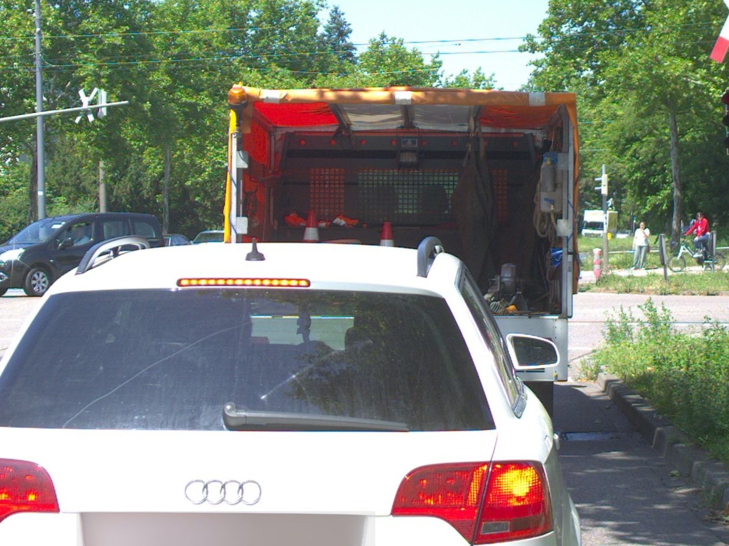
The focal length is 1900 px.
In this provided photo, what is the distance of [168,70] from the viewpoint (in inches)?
3091

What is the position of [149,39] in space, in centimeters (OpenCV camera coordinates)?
(-873, -944, 7696)

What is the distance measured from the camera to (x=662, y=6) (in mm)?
67290

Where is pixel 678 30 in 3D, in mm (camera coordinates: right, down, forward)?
(10730, -8243, 64721)

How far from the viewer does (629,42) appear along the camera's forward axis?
227ft

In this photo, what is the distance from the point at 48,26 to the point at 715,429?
65.8 metres

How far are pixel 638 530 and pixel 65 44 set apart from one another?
67.0 meters

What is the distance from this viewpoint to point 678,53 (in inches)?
2386

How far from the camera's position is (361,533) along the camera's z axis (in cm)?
431

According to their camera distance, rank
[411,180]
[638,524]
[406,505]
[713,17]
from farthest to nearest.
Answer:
1. [713,17]
2. [411,180]
3. [638,524]
4. [406,505]

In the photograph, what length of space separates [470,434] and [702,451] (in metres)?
6.91

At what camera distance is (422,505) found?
4.36 meters

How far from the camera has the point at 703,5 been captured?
6332 centimetres

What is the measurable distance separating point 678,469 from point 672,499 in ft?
4.69

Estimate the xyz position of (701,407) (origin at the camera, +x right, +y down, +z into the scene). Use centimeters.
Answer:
(243, 97, 1373)

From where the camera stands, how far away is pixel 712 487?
1041 centimetres

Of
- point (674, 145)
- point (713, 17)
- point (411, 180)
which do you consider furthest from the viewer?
point (674, 145)

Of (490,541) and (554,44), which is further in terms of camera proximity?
(554,44)

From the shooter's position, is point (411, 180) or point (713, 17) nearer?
point (411, 180)

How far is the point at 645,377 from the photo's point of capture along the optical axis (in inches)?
664

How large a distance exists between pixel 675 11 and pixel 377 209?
2033 inches

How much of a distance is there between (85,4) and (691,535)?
71.0 metres

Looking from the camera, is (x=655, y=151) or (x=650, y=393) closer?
(x=650, y=393)
